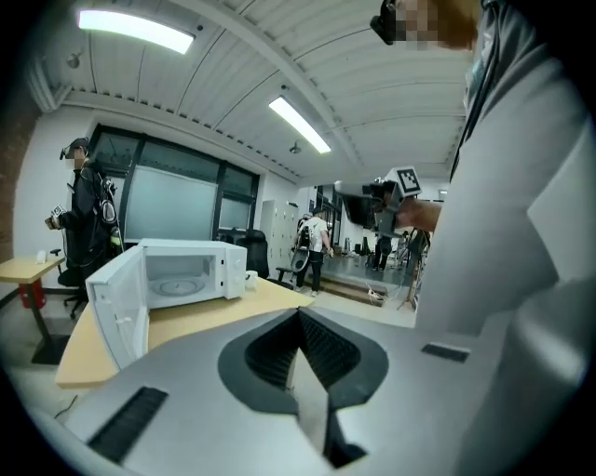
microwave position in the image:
(182, 271)
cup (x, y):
(250, 276)
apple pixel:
apple not found
